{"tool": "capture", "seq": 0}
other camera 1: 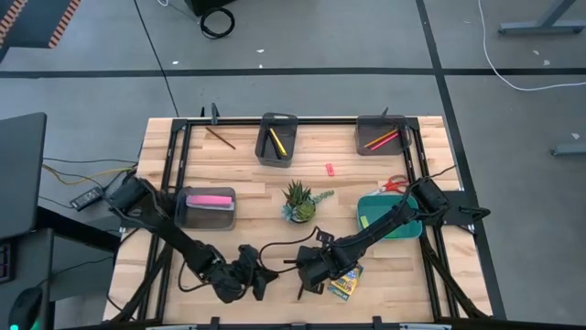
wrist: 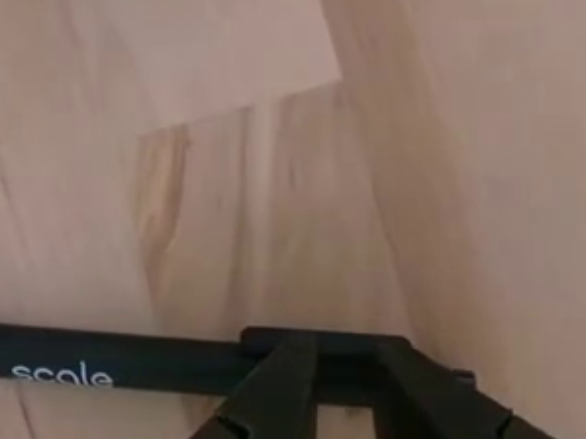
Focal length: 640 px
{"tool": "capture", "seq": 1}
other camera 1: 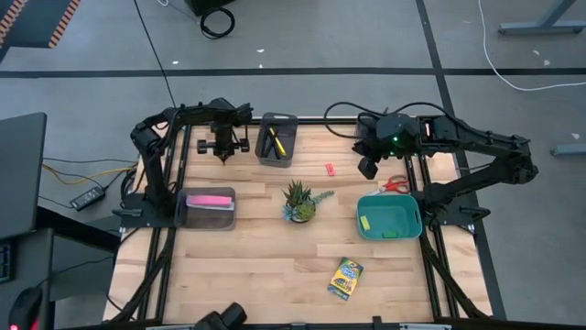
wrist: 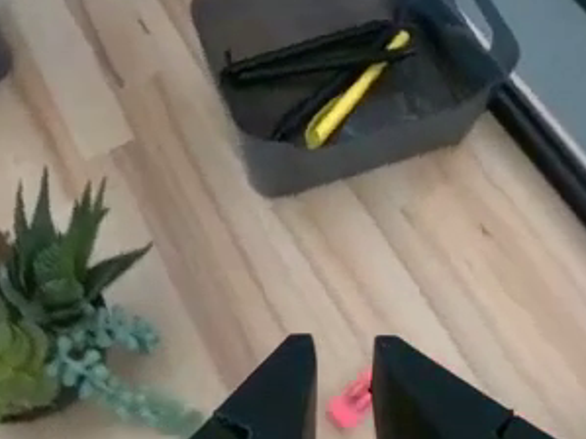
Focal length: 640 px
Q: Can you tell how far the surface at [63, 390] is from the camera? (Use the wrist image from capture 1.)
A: about 0.343 metres
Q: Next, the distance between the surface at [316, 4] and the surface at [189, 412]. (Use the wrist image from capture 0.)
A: about 0.075 metres
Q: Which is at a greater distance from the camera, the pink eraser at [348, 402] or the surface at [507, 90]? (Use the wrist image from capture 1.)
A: the surface at [507, 90]
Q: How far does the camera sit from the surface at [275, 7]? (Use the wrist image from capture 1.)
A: about 0.542 metres
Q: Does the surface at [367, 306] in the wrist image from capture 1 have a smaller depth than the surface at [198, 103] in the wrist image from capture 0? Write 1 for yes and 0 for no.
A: 0
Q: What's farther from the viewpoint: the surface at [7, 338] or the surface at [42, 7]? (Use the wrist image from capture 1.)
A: the surface at [42, 7]
